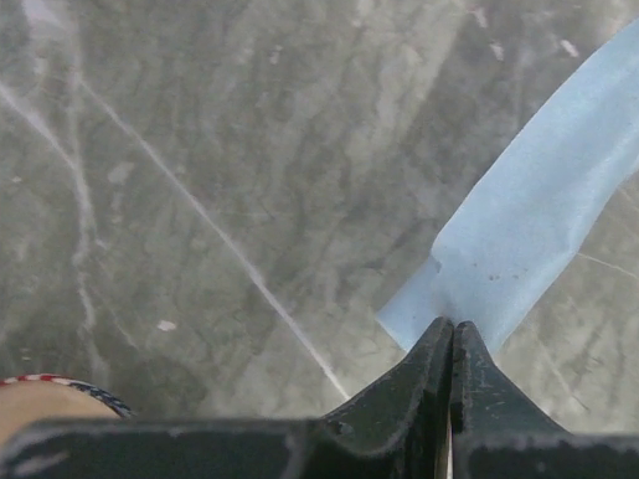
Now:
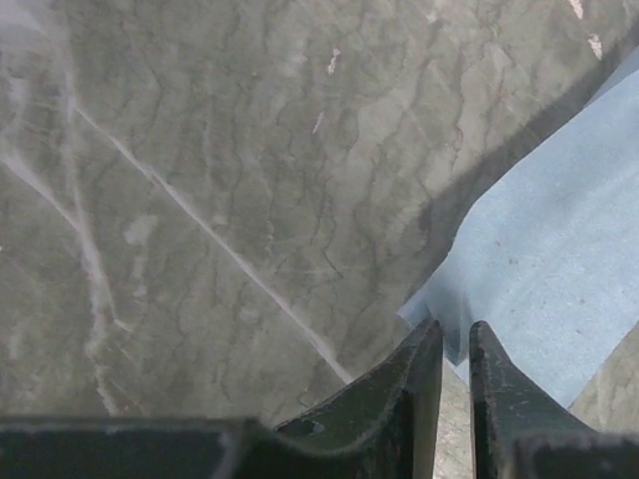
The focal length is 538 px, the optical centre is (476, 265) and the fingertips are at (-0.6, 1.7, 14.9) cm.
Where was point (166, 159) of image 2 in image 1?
[143, 121]
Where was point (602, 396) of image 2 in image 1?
[501, 345]
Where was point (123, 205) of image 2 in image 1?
[109, 153]
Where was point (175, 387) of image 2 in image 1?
[138, 295]
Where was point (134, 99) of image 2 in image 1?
[122, 76]
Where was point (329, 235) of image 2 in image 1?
[265, 187]
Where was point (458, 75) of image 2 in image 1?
[377, 68]
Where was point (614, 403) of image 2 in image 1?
[509, 350]
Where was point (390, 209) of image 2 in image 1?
[316, 170]
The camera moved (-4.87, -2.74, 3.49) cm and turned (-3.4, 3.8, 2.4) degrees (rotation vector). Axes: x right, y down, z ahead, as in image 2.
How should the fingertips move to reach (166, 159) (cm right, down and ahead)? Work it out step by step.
In image 1: (143, 121)
Lens distortion: small
With the camera's turn undone = (143, 121) rotated by (3.4, -3.8, -2.4) degrees = (78, 95)
Shift in x = 78 - 166 = -88 px
Pixels from centre = 78 - 476 = -398 px
Depth = (focal length · move right - pixels from centre · move ahead) / shift = (538 · (-4.87) - (-398) · 3.49) / (-88) = (-2620.06 - (-1389.02)) / (-88) = -1231.04 / (-88) = 14.0 cm
Right of the camera = (x - centre x) · depth / focal length = (166 - 476) · 14.0 / 538 = -8.1 cm
Down from the camera = (y - centre y) · depth / focal length = (159 - 265) · 14.0 / 538 = -2.8 cm
Offset = (right, down, depth) - fingertips = (-8.1, -2.8, 14.0) - (-0.6, 1.7, 14.9) = (-7.5, -4.5, -0.9) cm
Between the fingers? no
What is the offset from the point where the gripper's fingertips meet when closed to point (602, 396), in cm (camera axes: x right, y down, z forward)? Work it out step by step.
In image 1: (501, 345)
Lens distortion: small
With the camera's turn undone = (501, 345) rotated by (3.4, -3.8, -2.4) degrees = (468, 312)
Shift in x = 468 - 602 = -134 px
Pixels from centre = 468 - 476 = -8 px
Depth = (focal length · move right - pixels from centre · move ahead) / shift = (538 · (-4.87) - (-8) · 3.49) / (-134) = (-2620.06 - (-27.92)) / (-134) = -2592.14 / (-134) = 19.3 cm
Right of the camera = (x - centre x) · depth / focal length = (602 - 476) · 19.3 / 538 = 4.5 cm
Down from the camera = (y - centre y) · depth / focal length = (396 - 265) · 19.3 / 538 = 4.7 cm
Offset = (right, down, depth) - fingertips = (4.5, 4.7, 19.3) - (-0.6, 1.7, 14.9) = (5.1, 3.0, 4.4) cm
Between the fingers? no
